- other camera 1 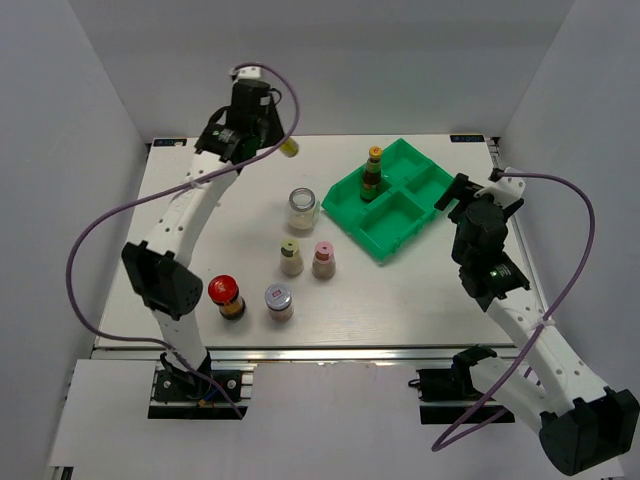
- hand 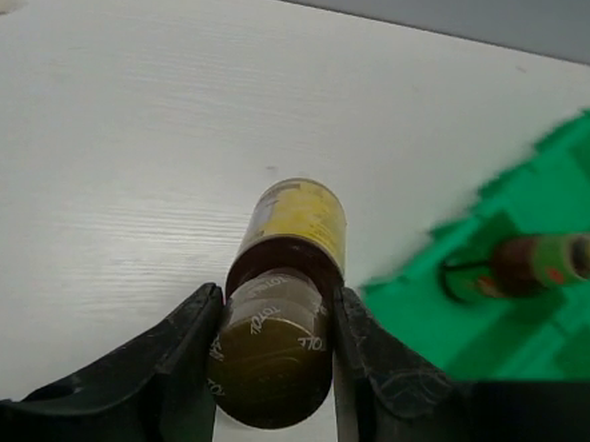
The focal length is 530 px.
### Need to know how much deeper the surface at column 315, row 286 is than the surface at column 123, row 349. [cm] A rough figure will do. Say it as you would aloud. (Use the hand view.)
Five centimetres

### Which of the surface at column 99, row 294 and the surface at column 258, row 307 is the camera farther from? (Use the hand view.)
The surface at column 99, row 294

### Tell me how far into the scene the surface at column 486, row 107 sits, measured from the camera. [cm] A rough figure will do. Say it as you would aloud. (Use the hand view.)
Fifty-five centimetres

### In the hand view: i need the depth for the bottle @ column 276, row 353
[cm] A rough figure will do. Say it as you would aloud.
Eleven centimetres

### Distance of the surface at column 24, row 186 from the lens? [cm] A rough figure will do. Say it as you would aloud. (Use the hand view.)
Forty-two centimetres

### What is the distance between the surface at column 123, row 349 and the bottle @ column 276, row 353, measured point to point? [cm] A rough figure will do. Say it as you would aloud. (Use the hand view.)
Three centimetres

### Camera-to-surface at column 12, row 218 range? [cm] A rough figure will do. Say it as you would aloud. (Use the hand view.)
Forty-one centimetres

